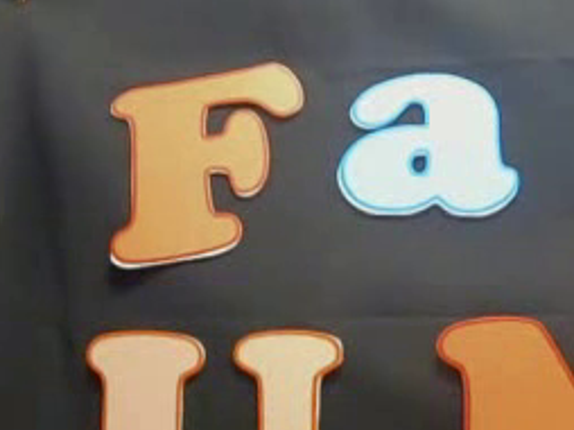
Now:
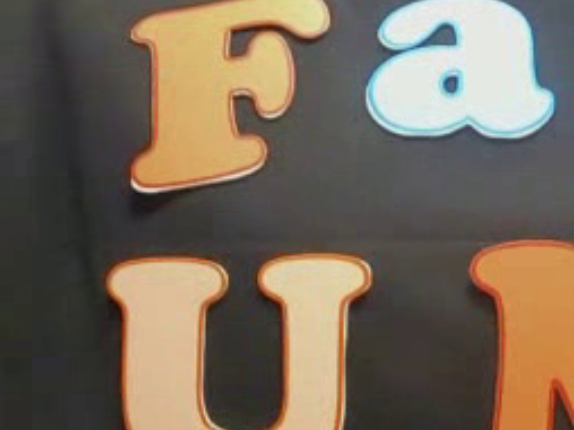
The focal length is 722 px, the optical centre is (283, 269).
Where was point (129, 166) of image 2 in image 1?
[109, 241]
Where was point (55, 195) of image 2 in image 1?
[36, 268]
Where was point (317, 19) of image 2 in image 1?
[291, 97]
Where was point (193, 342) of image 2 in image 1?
[170, 413]
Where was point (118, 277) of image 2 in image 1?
[98, 349]
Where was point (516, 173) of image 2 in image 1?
[481, 250]
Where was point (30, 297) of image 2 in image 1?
[11, 367]
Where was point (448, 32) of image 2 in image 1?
[417, 112]
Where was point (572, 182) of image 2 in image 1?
[535, 258]
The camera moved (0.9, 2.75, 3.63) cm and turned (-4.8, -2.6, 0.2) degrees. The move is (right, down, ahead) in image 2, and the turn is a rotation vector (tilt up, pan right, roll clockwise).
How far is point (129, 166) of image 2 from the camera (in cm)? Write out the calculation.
In image 1: (109, 241)
Lens distortion: too large to triangulate
Estimated depth: about 93.1 cm
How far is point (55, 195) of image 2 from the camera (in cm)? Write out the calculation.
In image 1: (36, 268)
Lens distortion: too large to triangulate
Estimated depth: about 95.4 cm
